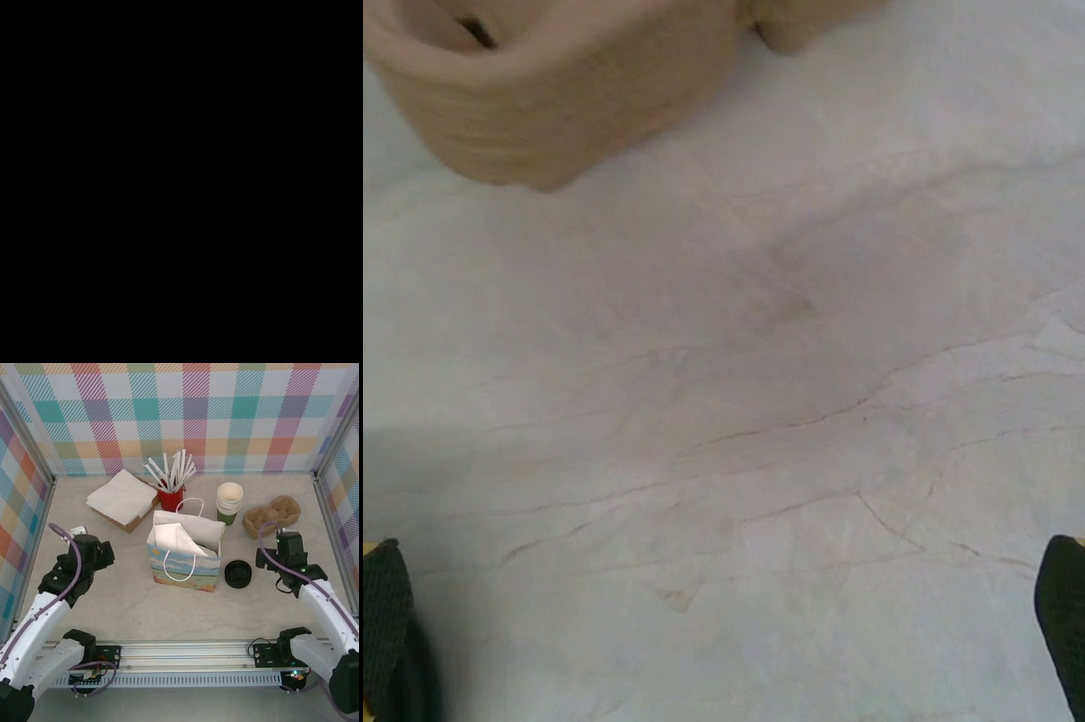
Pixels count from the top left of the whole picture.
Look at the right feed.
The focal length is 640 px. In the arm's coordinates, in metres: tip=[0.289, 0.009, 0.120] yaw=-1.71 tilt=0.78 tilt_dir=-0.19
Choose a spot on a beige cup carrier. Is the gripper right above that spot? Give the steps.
Beige cup carrier: at (559, 54)
Spot straight below the gripper: (703, 559)
Gap right in the picture: about -0.035 m
Gap up in the picture: about 0.111 m
Picture right, in the arm's axes = (cos(yaw), sin(yaw)) = (cos(-1.71), sin(-1.71)) = (-0.139, -0.990)
Picture up, in the arm's axes = (-sin(yaw), cos(yaw)) = (0.990, -0.139)
Move = gap right * picture right + gap up * picture up = -0.035 * (-0.139, -0.990) + 0.111 * (0.990, -0.139) = (0.115, 0.019) m
Goal = tip + move = (0.289, 0.009) + (0.115, 0.019) = (0.404, 0.028) m
Length of the move = sqrt(0.115^2 + 0.019^2) = 0.117 m
Lined up (within 0.02 m)? 0.117 >= 0.02, so no
